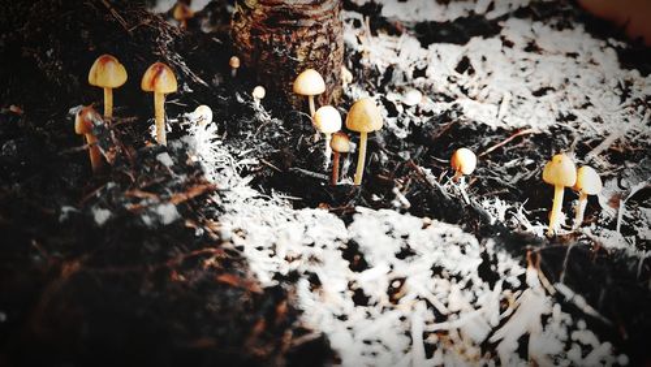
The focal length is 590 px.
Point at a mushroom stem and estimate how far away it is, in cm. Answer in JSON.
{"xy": [361, 159], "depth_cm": 32.8}
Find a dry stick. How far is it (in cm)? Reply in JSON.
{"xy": [509, 139], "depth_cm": 35.5}
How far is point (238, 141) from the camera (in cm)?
33.5
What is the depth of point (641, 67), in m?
0.389
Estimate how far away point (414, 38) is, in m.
0.400
